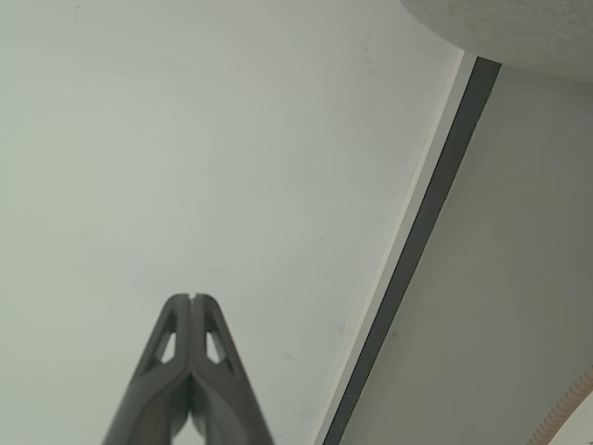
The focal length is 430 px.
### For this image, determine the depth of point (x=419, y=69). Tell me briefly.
Depth: 70.9 cm.

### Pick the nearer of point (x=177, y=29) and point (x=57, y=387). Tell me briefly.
Point (x=177, y=29).

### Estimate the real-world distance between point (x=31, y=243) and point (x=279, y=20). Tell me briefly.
50.9 cm

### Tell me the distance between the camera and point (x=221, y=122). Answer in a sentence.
The camera is 65.5 cm from point (x=221, y=122).

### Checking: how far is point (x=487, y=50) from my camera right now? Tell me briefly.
38.2 cm or so.

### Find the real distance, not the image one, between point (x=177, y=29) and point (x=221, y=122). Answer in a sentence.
They're about 13.7 cm apart.

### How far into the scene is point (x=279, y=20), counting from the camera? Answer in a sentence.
That's 62.2 cm.

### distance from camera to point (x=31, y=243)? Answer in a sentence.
That's 64.3 cm.

